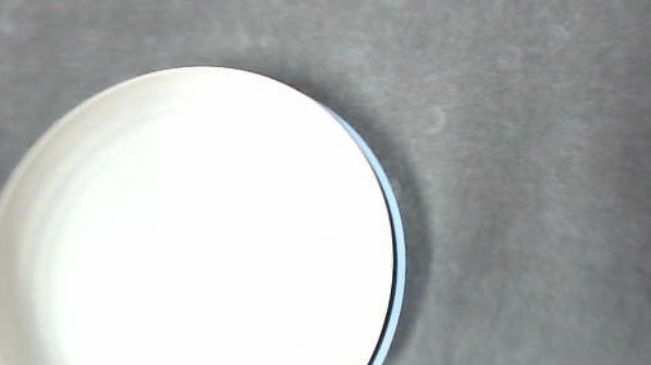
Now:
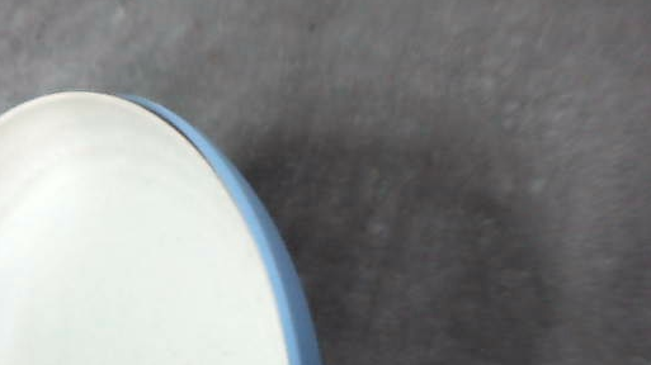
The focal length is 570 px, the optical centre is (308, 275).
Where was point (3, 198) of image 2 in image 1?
out of view
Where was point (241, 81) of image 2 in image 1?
out of view
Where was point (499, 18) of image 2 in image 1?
out of view
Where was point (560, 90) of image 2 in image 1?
out of view
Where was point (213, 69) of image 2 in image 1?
out of view
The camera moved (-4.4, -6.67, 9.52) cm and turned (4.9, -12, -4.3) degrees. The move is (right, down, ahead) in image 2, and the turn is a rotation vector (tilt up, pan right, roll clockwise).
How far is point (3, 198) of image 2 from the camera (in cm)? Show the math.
Same point in image 1: out of view, so can't triangulate
Depth by eye ≈ 21.5 cm
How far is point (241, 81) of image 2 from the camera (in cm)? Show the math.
Same point in image 1: out of view, so can't triangulate
Depth by eye ≈ 32.9 cm
